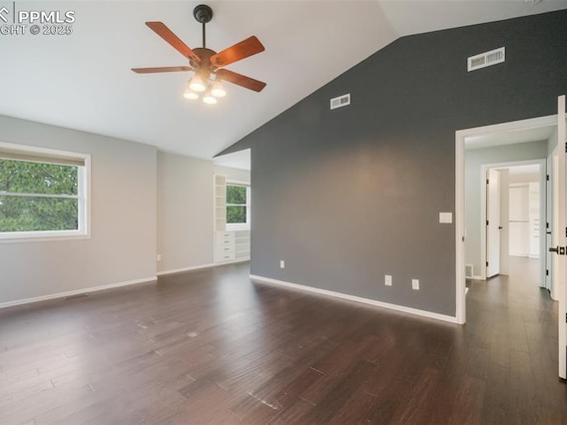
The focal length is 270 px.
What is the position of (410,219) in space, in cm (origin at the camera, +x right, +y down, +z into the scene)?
(164, 10, 356)

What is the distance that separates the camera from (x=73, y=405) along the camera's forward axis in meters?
1.73

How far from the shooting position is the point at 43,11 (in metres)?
2.32

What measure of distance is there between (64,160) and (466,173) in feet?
23.8

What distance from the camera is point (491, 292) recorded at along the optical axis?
4.47 m

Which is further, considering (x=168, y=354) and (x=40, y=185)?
(x=40, y=185)

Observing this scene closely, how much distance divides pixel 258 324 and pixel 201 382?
3.71ft

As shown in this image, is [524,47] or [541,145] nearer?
[524,47]

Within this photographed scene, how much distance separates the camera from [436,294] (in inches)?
133

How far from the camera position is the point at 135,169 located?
16.0ft

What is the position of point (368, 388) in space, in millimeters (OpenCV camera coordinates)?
(621, 1292, 1994)

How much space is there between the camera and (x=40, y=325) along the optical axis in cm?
295

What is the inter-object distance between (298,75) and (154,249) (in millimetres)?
4130

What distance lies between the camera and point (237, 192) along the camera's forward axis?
7532 mm

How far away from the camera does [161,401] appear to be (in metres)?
1.80

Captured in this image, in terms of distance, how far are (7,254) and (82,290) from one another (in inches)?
43.7

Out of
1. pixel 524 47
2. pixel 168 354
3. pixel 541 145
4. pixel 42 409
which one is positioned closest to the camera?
pixel 42 409

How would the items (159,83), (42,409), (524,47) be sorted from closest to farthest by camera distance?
(42,409)
(524,47)
(159,83)

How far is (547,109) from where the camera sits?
109 inches

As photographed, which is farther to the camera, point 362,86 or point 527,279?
point 527,279

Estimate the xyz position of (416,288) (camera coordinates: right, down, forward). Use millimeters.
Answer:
(1697, 978, 3516)

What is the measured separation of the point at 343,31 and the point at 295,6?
31.1 inches

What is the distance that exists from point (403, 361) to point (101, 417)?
2.31m
